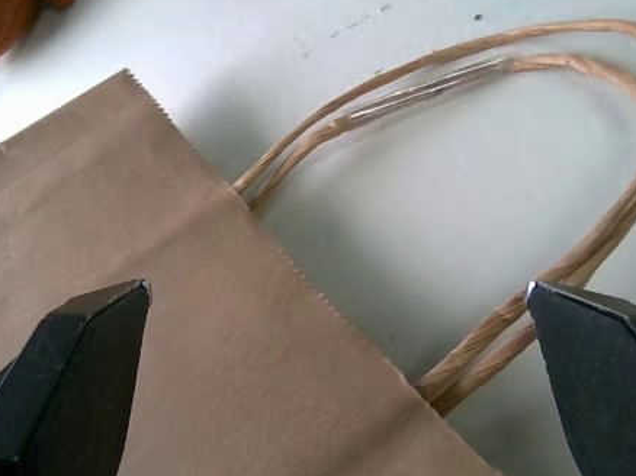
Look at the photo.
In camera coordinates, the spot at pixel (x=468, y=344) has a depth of 11.6 centimetres.
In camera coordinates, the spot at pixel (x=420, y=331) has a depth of 13.2 centimetres.
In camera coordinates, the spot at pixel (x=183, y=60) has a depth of 22.3 centimetres.
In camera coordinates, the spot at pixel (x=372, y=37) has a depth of 19.1 centimetres.
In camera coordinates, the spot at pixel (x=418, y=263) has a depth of 14.4 centimetres.
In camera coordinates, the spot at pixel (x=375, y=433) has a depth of 11.1 centimetres.
